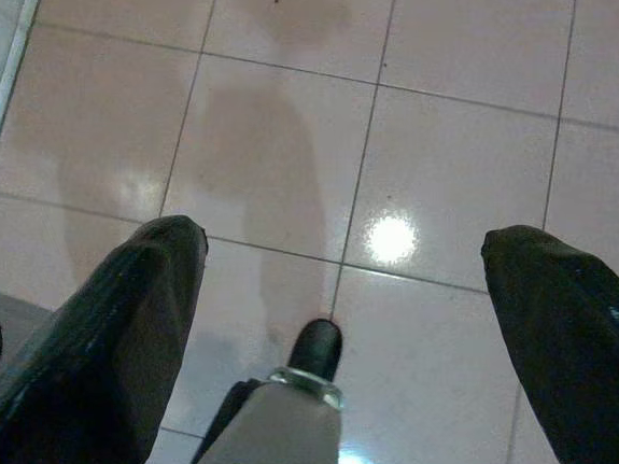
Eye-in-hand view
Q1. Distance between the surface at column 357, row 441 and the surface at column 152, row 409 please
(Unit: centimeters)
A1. 61.4 cm

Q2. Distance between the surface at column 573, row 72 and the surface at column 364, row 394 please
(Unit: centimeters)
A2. 59.2 cm

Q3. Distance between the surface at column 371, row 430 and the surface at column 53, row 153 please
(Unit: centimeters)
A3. 64.7 cm

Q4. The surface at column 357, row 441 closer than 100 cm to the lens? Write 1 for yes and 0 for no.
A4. 1

